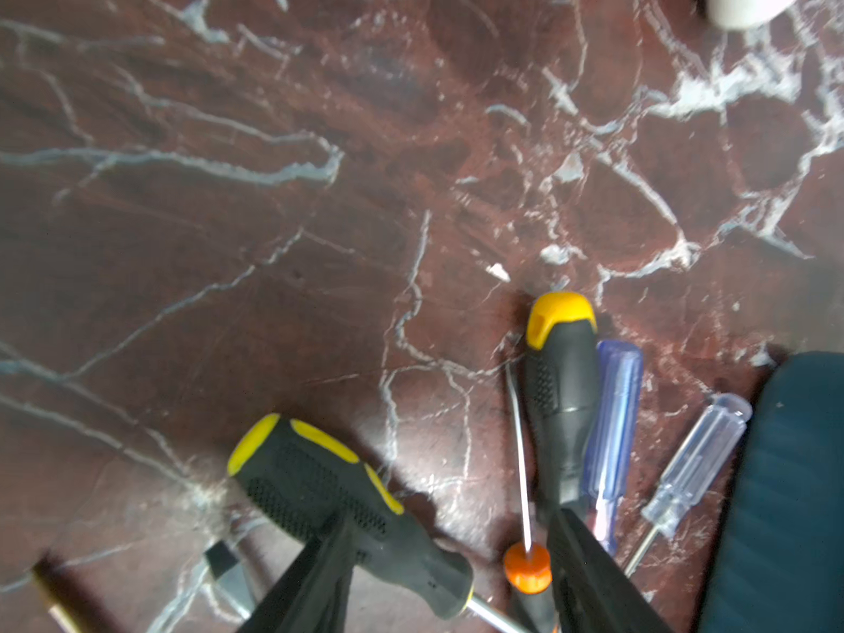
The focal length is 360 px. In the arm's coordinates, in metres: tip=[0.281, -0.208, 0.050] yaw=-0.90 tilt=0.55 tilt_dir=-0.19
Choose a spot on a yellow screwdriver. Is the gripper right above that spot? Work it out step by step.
Yellow screwdriver: at (303, 476)
Going straight down, the gripper lands at: (407, 458)
Offset right in the image ≈ -0.035 m
Offset up in the image ≈ 0.012 m (measured parallel to the ground, though from here the point appears below the landing spot)
Image right, in the arm's axes = (cos(yaw), sin(yaw)) = (cos(-0.90), sin(-0.90)) = (0.622, -0.783)
Image up, in the arm's axes = (-sin(yaw), cos(yaw)) = (0.783, 0.622)
Move = offset right * image right + offset up * image up = -0.035 * (0.622, -0.783) + 0.012 * (0.783, 0.622) = (-0.012, 0.035) m
New position = tip + move = (0.281, -0.208) + (-0.012, 0.035) = (0.269, -0.173) m
Length of the move = sqrt((-0.012)^2 + 0.035^2) = 0.037 m
Lined up (within 0.02 m)? 0.037 >= 0.02, so no
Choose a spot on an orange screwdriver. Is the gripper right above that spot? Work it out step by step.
Orange screwdriver: at (528, 559)
Going straight down, the gripper lands at: (407, 458)
Offset right in the image ≈ 0.044 m
Offset up in the image ≈ -0.043 m
Image right, in the arm's axes = (cos(yaw), sin(yaw)) = (cos(-0.90), sin(-0.90)) = (0.622, -0.783)
Image up, in the arm's axes = (-sin(yaw), cos(yaw)) = (0.783, 0.622)
Move = offset right * image right + offset up * image up = 0.044 * (0.622, -0.783) + (-0.043) * (0.783, 0.622) = (-0.006, -0.061) m
New position = tip + move = (0.281, -0.208) + (-0.006, -0.061) = (0.275, -0.269) m
Length of the move = sqrt((-0.006)^2 + (-0.061)^2) = 0.061 m
Lined up (within 0.02 m)? 0.061 >= 0.02, so no
